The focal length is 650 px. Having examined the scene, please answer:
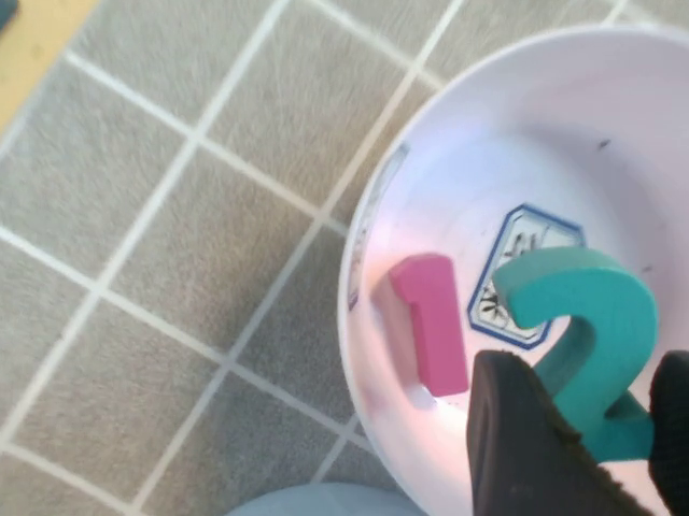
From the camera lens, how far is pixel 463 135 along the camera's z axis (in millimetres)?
174

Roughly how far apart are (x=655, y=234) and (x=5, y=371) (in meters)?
0.179

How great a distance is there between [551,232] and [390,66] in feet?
0.211

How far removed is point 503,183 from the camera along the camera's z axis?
181 millimetres

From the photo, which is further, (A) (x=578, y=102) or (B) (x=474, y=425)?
(A) (x=578, y=102)

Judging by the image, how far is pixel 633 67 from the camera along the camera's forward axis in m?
0.163

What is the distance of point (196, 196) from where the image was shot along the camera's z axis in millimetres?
174

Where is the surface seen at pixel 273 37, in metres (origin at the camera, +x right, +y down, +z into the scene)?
(-0.019, -0.060, 0.174)

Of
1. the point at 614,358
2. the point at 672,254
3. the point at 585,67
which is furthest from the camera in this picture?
the point at 672,254

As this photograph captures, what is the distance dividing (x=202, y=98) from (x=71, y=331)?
7.0 cm

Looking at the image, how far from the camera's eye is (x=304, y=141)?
176 millimetres

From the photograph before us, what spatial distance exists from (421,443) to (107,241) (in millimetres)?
99

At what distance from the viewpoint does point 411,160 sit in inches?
6.82

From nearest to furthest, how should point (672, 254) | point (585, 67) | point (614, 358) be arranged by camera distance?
point (614, 358)
point (585, 67)
point (672, 254)

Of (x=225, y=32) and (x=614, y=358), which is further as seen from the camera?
(x=225, y=32)

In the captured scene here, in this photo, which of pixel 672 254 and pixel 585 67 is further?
pixel 672 254

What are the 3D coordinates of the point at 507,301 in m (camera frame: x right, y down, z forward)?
(0.028, 0.006, 0.113)

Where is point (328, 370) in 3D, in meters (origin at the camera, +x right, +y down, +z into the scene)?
(-0.005, 0.030, 0.182)

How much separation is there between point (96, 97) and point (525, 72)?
0.109 m

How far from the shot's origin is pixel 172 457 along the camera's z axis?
0.179 metres

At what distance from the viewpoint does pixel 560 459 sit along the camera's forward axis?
0.077 m

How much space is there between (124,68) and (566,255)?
121 millimetres

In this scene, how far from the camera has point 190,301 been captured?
0.176m
